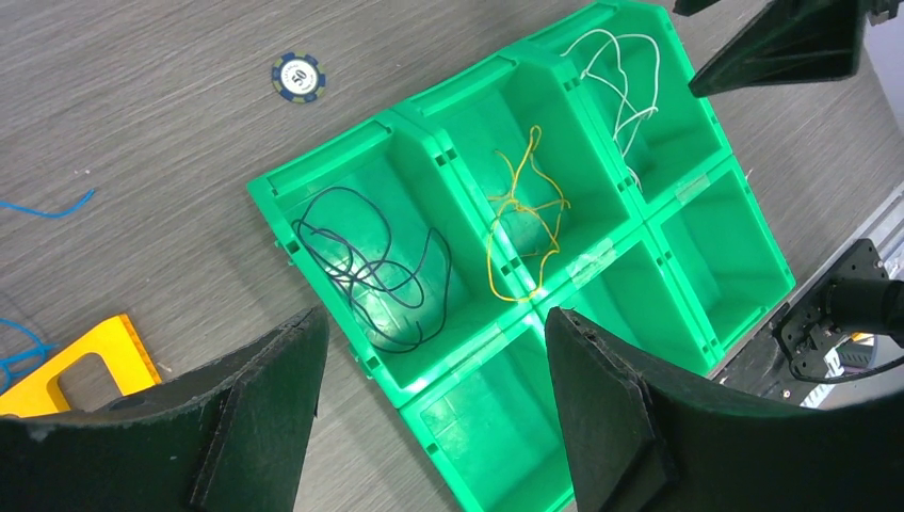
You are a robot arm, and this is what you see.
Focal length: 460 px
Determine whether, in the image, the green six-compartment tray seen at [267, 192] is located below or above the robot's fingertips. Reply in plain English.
The green six-compartment tray seen at [267, 192] appears above the robot's fingertips in the image.
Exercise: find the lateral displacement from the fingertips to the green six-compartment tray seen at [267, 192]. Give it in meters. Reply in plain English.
The left/right displacement of the green six-compartment tray seen at [267, 192] relative to the tool tip is 0.120 meters to the left.
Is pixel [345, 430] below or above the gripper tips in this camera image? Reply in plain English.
In the camera image, pixel [345, 430] is below the gripper tips.
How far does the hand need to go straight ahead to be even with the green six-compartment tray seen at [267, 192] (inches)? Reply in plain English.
Measured along the approach axis, the fingertips are short of the green six-compartment tray seen at [267, 192] by 5.9 inches.
